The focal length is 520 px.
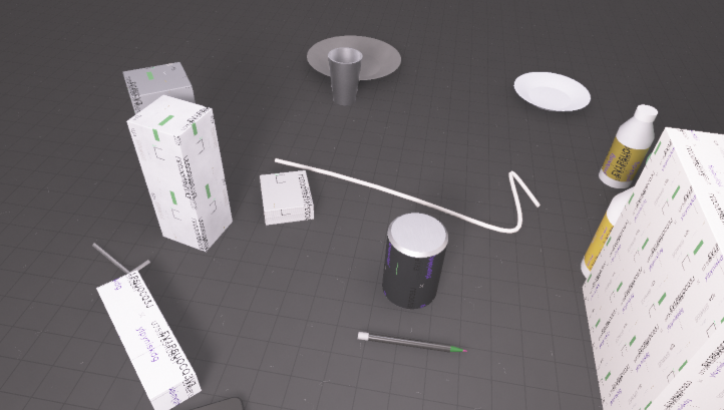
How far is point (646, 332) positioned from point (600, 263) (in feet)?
0.525

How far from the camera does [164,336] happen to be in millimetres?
592

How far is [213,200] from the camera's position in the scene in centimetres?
71.4

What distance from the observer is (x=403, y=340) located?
634 millimetres

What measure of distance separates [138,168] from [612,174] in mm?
787

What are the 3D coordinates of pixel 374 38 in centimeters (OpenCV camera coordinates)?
(3.0, -40.1, 125.1)

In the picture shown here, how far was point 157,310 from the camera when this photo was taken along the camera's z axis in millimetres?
617

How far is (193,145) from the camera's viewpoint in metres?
0.634

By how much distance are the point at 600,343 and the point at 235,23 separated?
42.43 inches

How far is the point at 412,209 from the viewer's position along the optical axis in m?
0.819

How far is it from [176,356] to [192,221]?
19.3 centimetres

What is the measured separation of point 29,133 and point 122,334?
1.735 ft

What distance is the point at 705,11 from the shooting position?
1.467 metres

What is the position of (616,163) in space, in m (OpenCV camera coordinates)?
(0.419, -0.068, 0.851)

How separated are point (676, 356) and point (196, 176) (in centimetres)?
55.2

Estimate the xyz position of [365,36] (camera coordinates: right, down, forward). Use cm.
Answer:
(0.9, -40.8, 125.7)

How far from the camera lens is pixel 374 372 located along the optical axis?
612mm

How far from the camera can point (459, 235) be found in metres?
0.781
